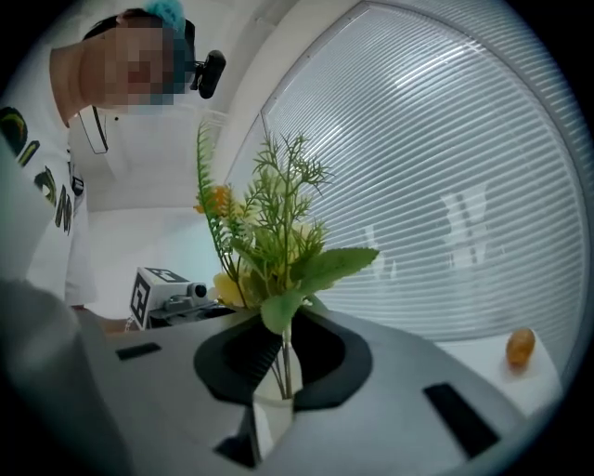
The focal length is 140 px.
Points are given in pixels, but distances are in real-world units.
How far apart, point to point, are the point at column 400, row 129 and the point at column 369, row 127?

Estimated: 4.3 in.

Compute the depth of the point at column 214, row 149 in camera coordinates.

It's roughly 78.5 in from the lens.

Estimate depth: the point at column 252, row 153.

Approximately 40.9 in.

